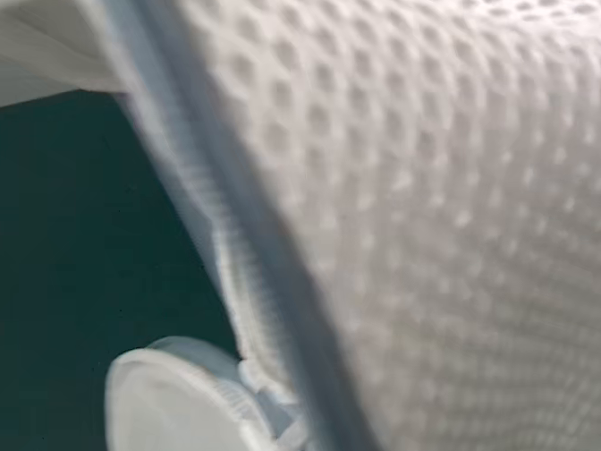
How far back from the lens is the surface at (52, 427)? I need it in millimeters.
467 millimeters or so.

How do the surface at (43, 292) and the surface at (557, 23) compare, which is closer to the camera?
The surface at (557, 23) is the nearer one.

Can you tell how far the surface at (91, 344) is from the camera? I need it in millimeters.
About 510 millimeters.

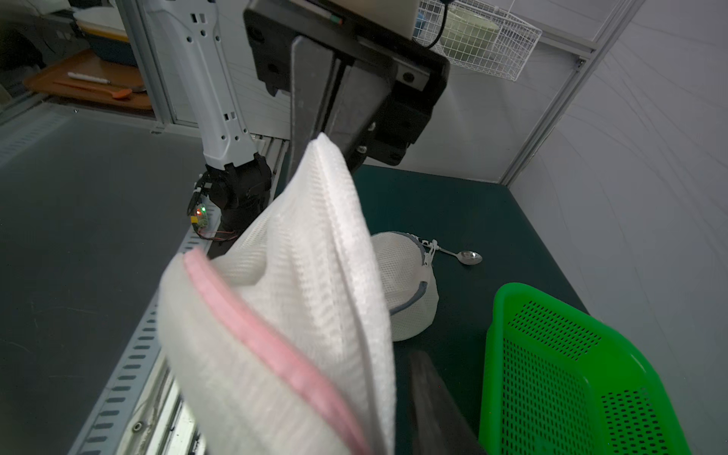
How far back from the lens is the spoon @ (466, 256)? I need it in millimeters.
606 millimeters or so.

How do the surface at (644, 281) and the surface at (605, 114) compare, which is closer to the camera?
The surface at (644, 281) is the nearer one.

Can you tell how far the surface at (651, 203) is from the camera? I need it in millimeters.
About 506 millimeters.

